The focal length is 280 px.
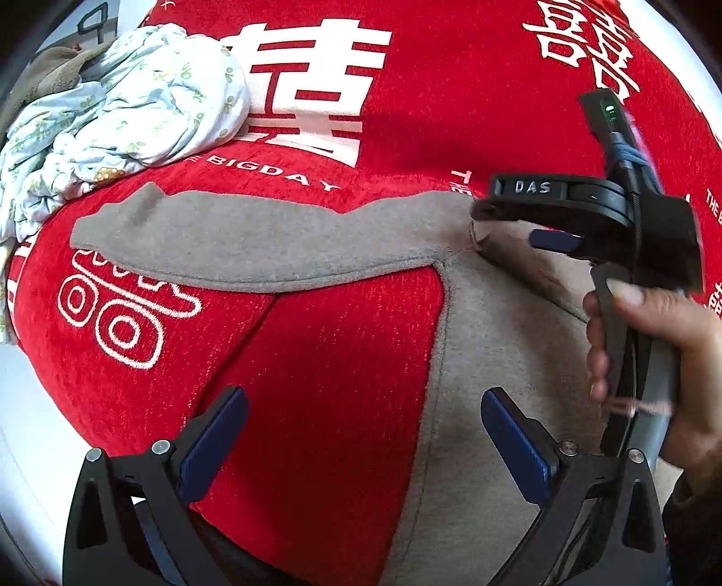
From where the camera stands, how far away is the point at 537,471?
0.192 feet

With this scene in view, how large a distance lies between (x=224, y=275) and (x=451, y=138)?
375 millimetres

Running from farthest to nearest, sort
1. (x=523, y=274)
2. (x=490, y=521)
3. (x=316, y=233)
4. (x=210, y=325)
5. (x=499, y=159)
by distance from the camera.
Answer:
(x=499, y=159)
(x=316, y=233)
(x=523, y=274)
(x=210, y=325)
(x=490, y=521)

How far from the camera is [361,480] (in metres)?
0.127

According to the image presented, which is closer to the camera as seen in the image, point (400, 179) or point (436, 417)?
point (436, 417)

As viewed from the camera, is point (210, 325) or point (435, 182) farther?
point (435, 182)

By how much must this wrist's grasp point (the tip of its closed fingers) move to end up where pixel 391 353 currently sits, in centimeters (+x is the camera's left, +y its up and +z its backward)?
(-1.8, 0.6, -4.0)

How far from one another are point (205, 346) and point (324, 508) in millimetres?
126

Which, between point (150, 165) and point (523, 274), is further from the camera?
point (150, 165)

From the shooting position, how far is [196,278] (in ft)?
0.601

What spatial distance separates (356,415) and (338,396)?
0.60 inches

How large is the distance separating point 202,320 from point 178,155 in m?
0.296

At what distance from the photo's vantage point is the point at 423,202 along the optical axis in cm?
29.3

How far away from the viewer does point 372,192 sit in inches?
14.03

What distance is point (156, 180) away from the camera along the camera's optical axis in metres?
0.254

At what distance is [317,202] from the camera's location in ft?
0.986

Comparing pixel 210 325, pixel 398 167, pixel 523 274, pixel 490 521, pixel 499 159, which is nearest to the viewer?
pixel 490 521

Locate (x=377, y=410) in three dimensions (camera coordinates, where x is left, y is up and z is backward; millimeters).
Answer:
(-8, -58, -149)

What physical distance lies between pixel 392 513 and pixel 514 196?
0.621ft

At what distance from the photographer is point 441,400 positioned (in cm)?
14.7

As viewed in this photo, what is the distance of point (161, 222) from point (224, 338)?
14.1 centimetres

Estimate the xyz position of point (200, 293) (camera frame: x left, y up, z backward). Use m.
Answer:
(0.123, 0.011, -0.184)

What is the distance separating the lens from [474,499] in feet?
0.386

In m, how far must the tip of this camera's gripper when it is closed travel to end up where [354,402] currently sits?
0.029

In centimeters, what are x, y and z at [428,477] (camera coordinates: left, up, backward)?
(-3.5, -9.0, -12.5)

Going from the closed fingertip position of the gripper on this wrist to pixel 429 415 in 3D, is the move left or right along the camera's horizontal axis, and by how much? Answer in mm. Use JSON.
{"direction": "right", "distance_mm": 37}

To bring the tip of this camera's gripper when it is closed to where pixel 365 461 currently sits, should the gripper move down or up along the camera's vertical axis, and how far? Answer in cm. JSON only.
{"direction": "down", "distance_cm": 4.7}
